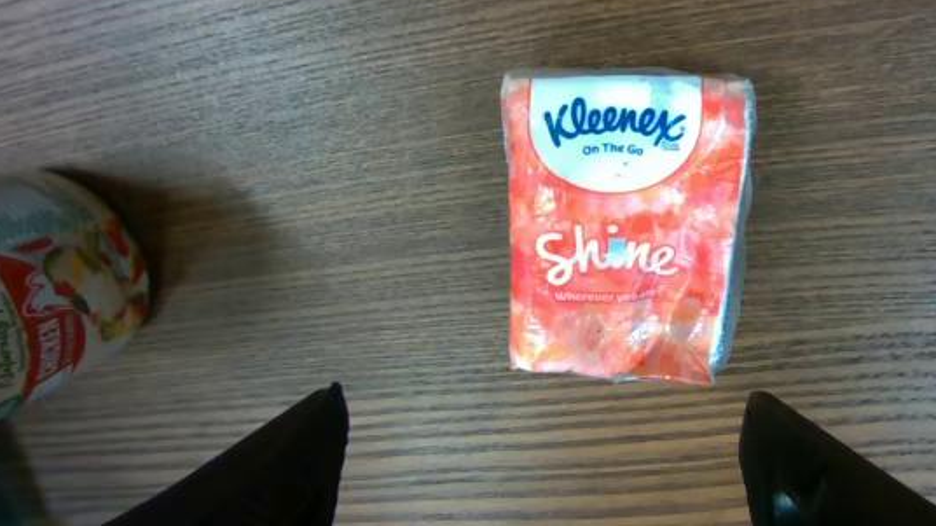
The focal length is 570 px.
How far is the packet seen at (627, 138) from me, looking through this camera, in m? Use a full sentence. From the lens, the packet seen at (627, 138) is about 0.121 meters away.
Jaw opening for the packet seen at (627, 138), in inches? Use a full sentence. Side to side, the width of the packet seen at (627, 138) is about 2.1 inches.
